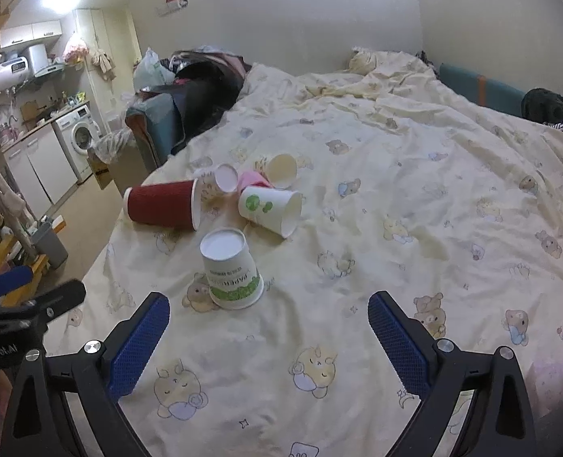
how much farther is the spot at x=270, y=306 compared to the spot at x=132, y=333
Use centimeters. 21.5 cm
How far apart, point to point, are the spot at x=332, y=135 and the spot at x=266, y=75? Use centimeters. 75.8 cm
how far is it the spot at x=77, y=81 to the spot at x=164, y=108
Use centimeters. 283.0 cm
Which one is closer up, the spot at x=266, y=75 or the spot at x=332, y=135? the spot at x=332, y=135
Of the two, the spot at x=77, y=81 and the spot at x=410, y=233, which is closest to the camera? the spot at x=410, y=233
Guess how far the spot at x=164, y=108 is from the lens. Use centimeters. 61.5 cm
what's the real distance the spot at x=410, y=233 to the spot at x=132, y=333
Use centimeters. 37.7 cm
